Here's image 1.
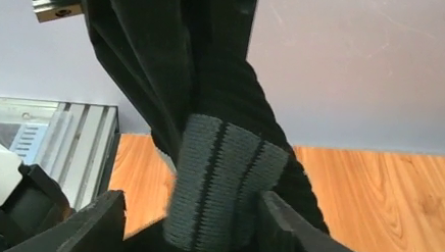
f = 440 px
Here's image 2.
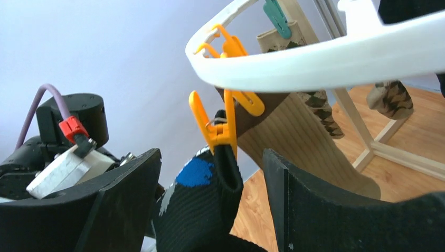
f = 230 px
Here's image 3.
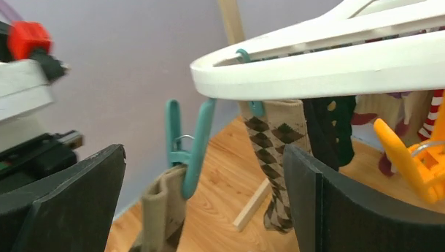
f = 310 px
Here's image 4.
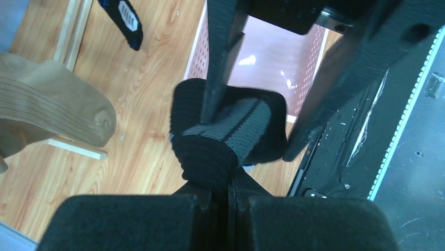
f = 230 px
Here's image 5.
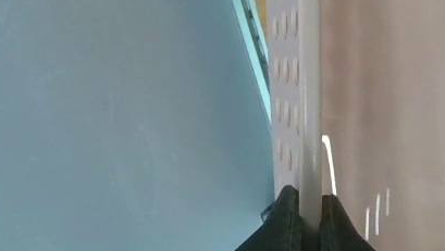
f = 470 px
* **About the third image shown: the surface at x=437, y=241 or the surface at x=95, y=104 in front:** The surface at x=437, y=241
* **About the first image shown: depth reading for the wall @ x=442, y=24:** 60.0 cm
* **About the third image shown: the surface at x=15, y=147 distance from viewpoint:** 17.1 cm
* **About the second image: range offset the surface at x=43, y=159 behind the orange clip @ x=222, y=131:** 10.9 cm
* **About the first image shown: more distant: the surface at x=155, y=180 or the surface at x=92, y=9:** The surface at x=155, y=180
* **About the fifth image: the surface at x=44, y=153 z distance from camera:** 31.5 cm
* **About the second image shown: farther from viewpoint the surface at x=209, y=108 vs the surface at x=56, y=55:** The surface at x=209, y=108
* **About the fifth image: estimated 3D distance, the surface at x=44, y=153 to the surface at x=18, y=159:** 1.4 cm
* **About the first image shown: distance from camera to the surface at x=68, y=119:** 65.3 cm
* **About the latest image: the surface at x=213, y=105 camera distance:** 42.3 cm
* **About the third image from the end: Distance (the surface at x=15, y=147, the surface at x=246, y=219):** 52.3 cm
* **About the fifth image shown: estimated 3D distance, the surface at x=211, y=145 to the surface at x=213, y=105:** 3.4 cm
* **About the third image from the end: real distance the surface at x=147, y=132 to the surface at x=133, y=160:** 7.5 cm
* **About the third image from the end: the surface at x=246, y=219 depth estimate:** 63.6 cm
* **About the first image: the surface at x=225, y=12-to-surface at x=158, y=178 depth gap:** 45.7 cm
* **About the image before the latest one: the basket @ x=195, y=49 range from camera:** 38.8 cm
